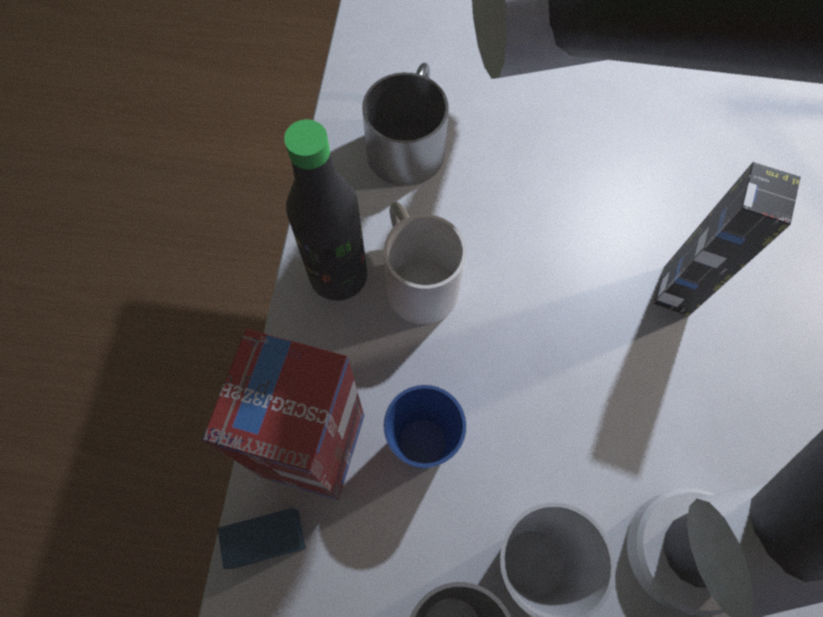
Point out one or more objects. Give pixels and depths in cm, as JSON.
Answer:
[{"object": "box", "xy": [288, 414], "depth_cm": 43.5}, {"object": "mug", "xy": [423, 263], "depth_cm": 68.2}]

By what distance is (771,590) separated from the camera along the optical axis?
0.397m

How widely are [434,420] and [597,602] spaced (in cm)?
20.7

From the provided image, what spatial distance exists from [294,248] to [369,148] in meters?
0.130

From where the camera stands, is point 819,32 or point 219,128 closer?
point 819,32

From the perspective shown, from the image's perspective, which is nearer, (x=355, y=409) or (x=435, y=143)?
(x=355, y=409)

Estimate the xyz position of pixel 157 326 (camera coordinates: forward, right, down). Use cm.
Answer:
(161.0, -61.3, 4.2)

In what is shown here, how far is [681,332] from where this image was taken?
66.0cm

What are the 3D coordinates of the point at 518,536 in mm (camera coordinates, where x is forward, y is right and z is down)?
(586, 94, 200)

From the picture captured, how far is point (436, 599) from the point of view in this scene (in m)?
0.533

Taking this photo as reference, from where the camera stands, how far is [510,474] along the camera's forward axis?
1.999 ft

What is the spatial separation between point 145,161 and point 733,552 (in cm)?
172.9

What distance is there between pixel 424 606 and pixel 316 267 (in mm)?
295

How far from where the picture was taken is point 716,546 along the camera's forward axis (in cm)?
43.2

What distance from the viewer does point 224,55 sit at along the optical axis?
6.267ft

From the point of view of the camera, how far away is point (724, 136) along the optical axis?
744mm

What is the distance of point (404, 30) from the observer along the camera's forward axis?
0.798 m

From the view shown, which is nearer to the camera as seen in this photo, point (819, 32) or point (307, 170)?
point (819, 32)
